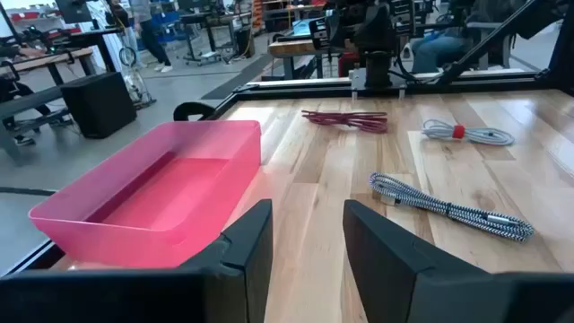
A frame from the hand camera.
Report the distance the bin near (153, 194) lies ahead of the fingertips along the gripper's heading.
0.281 metres

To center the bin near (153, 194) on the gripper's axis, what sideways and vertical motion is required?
left by 0.207 metres, down by 0.128 metres

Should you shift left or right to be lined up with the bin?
left

